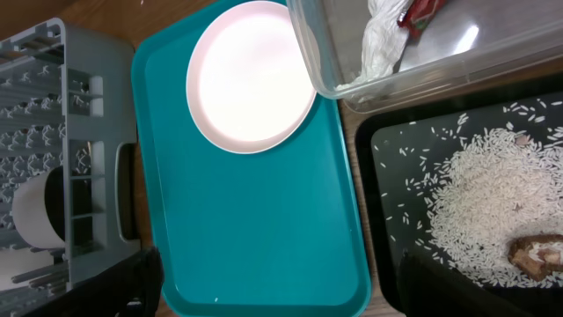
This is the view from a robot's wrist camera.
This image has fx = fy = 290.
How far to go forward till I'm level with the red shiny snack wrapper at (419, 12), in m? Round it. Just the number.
0.22
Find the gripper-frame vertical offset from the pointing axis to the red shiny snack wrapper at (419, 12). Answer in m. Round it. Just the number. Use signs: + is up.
0.08
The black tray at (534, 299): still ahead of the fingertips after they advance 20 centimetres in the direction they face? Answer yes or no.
no
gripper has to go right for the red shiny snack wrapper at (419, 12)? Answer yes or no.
yes
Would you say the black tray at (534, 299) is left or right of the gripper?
right
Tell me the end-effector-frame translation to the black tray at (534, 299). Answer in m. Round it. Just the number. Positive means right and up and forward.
[0.22, -0.14, 0.10]
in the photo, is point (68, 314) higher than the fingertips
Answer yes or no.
no
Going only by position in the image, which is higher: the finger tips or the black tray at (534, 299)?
the finger tips
